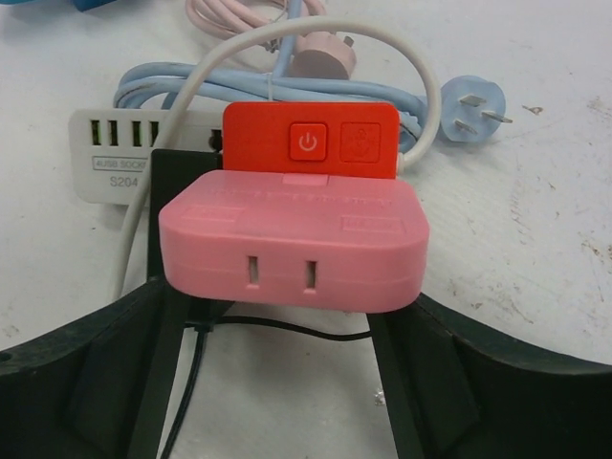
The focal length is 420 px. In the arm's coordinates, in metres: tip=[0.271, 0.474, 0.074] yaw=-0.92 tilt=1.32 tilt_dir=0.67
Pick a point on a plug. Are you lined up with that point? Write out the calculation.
Plug: pixel (324, 59)
Where the gripper would land if it went straight down: (275, 279)
Error right in the picture ≈ 0.025 m
Error up in the picture ≈ 0.145 m
Picture right, in the arm's axes = (cos(yaw), sin(yaw)) = (cos(-0.92), sin(-0.92)) = (0.606, -0.796)
Picture up, in the arm's axes = (-sin(yaw), cos(yaw)) = (0.796, 0.606)
Move = error right * picture right + error up * picture up = 0.025 * (0.606, -0.796) + 0.145 * (0.796, 0.606) = (0.131, 0.068) m
Goal = tip + move = (0.271, 0.474) + (0.131, 0.068) = (0.402, 0.542) m
Distance to move = sqrt(0.131^2 + 0.068^2) = 0.148 m
Lined up (within 0.02 m)? 0.148 >= 0.02, so no
